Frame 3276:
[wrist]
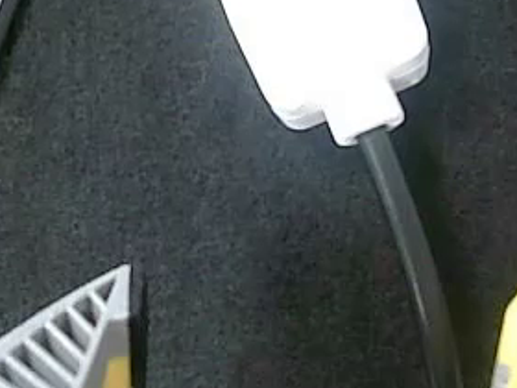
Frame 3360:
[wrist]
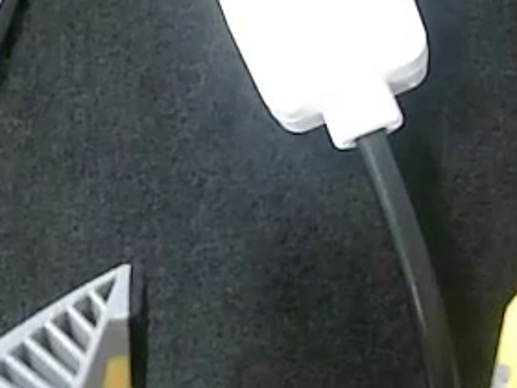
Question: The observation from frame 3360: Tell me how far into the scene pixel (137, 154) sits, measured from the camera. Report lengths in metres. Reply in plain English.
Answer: The distance from the camera to pixel (137, 154) is 0.165 metres.

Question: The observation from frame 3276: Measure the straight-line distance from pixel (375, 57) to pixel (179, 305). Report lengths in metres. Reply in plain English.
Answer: The straight-line distance between pixel (375, 57) and pixel (179, 305) is 0.058 metres.

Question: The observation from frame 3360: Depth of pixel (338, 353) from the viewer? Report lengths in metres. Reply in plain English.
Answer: The estimated depth of pixel (338, 353) from the camera is 0.151 metres.

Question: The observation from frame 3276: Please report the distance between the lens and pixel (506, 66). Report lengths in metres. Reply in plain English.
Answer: Pixel (506, 66) lies at roughly 0.154 metres from the camera.

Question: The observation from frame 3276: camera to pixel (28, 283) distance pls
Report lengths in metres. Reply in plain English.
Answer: In camera coordinates, pixel (28, 283) has a depth of 0.166 metres.

